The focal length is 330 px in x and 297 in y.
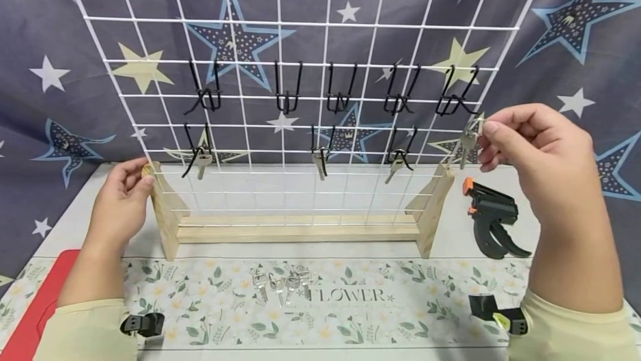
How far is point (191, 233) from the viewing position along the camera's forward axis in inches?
23.70

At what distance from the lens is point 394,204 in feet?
1.93

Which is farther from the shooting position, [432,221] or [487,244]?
[487,244]

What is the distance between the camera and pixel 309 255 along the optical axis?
60.8 cm

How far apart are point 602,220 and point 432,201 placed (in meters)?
0.27

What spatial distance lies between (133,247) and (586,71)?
0.91m

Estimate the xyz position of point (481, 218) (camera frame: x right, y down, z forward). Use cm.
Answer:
(31.4, 8.1, 66.8)

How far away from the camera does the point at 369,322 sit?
1.716ft

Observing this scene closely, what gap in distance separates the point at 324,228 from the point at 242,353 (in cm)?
24.9

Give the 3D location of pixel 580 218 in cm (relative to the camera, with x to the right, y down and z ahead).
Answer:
(21.7, 3.4, 29.1)

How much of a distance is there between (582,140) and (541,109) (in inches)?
1.78

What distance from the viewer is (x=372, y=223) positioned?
61.8cm

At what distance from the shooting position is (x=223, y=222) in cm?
60.5

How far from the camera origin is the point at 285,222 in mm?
609

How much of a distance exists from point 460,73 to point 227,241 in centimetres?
55.9

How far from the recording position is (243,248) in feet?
1.98

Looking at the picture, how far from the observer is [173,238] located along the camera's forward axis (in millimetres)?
576

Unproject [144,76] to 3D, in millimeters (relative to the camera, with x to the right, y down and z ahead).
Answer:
(-340, -223, 607)

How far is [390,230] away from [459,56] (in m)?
0.39

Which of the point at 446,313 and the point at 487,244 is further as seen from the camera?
the point at 487,244
